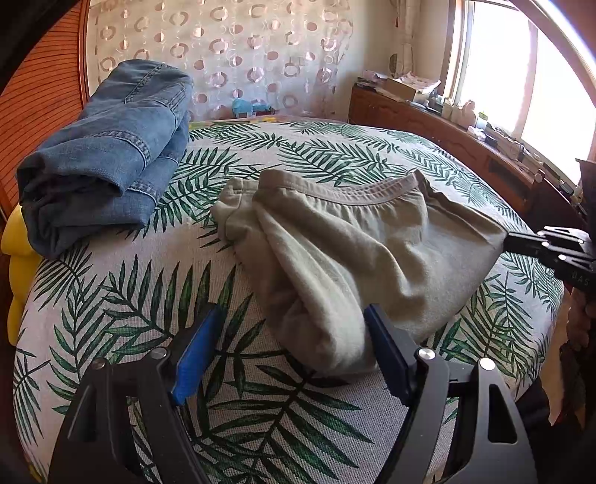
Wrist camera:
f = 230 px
Camera-to-pixel column 458, row 277 range?
4.9 inches
how about the cluttered wooden sideboard at column 428, row 123, is it farther than 20 inches from the camera
Reply YES or NO.
YES
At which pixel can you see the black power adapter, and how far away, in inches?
Not in frame
